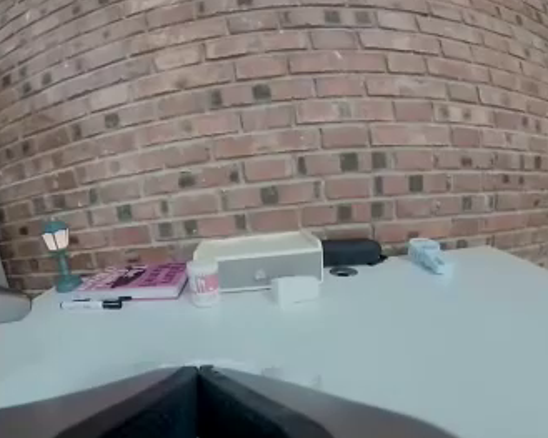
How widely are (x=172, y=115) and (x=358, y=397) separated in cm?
60.4

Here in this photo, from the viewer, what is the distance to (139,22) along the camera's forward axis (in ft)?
1.57

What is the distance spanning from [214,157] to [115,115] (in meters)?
0.27

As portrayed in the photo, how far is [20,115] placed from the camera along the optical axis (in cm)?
45.6

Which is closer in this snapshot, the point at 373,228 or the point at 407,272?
the point at 407,272

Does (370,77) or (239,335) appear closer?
(239,335)

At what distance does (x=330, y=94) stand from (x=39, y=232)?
0.85 m

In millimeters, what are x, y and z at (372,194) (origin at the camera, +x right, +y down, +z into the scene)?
(235, -60, 617)

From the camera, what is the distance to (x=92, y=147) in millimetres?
509

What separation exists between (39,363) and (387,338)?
48.4cm

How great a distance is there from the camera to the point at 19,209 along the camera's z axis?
0.49 m

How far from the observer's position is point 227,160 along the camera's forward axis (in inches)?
22.11

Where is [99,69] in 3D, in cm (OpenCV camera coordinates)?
(-40.2, -39.2, 48.1)

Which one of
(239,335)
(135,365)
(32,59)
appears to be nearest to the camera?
(135,365)

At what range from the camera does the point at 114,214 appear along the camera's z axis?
542 millimetres

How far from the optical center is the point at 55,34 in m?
0.44

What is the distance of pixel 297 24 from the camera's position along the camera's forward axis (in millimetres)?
534

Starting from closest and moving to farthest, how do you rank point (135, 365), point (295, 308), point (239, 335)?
point (135, 365)
point (239, 335)
point (295, 308)

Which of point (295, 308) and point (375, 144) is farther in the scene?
point (375, 144)

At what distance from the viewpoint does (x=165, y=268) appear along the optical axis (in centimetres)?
52.4

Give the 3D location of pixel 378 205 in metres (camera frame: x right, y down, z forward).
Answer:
(0.254, -0.034, 0.624)

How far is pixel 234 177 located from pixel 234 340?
366mm

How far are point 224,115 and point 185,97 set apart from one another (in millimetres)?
99
